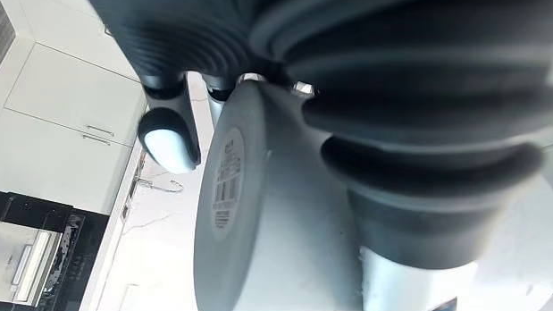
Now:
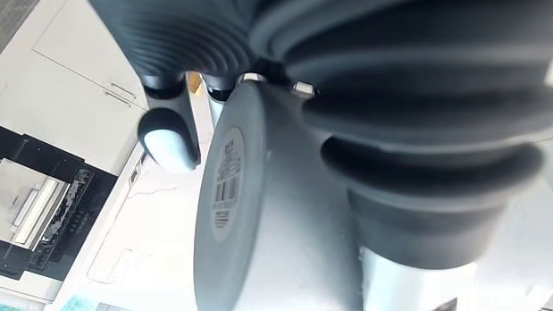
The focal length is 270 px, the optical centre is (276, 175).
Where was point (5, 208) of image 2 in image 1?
[2, 269]
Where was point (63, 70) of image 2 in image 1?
[37, 121]
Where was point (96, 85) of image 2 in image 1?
[73, 130]
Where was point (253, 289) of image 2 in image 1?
moved
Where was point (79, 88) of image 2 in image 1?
[56, 137]
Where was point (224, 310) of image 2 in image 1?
on the gripper
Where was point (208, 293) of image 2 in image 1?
on the gripper
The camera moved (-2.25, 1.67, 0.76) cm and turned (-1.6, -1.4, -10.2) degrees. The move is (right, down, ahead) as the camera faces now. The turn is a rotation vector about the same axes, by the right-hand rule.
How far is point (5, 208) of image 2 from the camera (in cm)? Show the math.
Same point in image 1: (2, 269)
Lens distortion: small
Without the rotation = (2, 269) rotated by (1.6, 1.4, 10.2) degrees = (6, 211)
Shift in y = 211 - 208 = 3 px, too small to triangulate
Estimated depth ≈ 95.9 cm
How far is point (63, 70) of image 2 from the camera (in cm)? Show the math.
Same point in image 1: (37, 121)
Lens distortion: small
Without the rotation = (37, 121) rotated by (1.6, 1.4, 10.2) degrees = (60, 74)
Shift in y = 74 - 70 = 4 px, too small to triangulate
Estimated depth ≈ 129.7 cm
